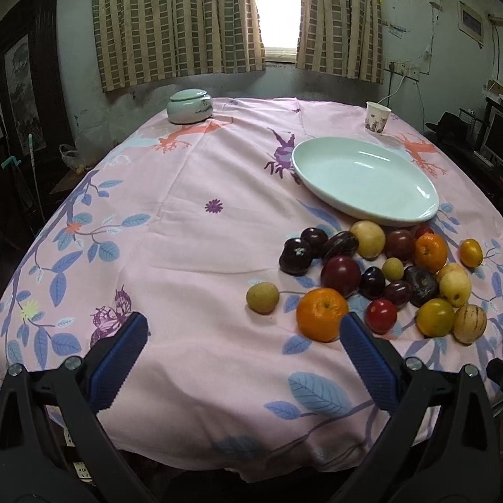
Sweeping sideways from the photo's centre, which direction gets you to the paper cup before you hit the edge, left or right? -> Right
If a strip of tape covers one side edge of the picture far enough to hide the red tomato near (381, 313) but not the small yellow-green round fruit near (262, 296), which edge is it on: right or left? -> Right
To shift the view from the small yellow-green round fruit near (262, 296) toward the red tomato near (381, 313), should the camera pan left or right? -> Right
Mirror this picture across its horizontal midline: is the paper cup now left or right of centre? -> Right
